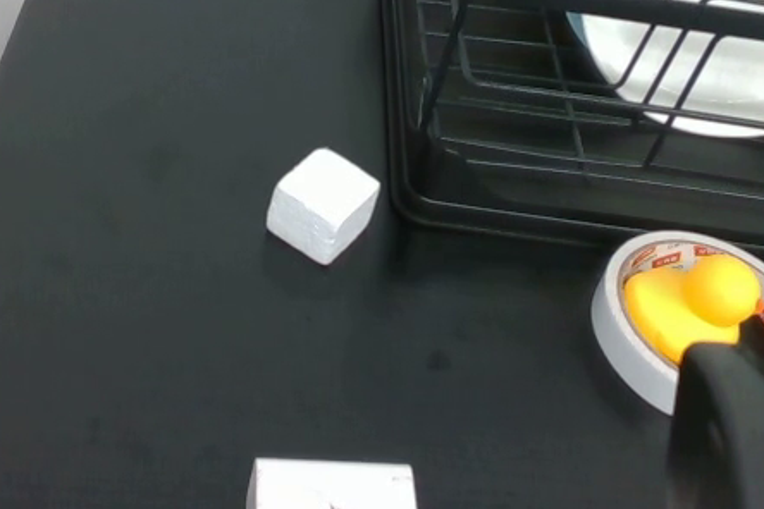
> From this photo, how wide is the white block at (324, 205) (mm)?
Approximately 44mm
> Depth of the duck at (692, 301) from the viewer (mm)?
Approximately 444mm
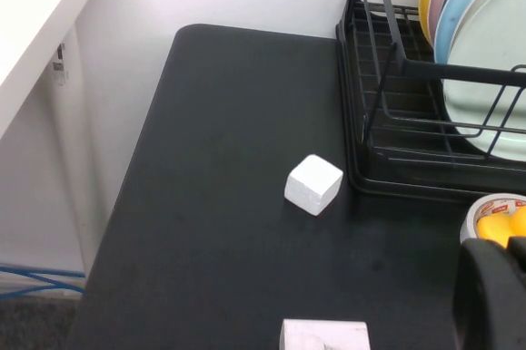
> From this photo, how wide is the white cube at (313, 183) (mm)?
Approximately 45mm
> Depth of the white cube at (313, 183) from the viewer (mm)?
Approximately 452mm
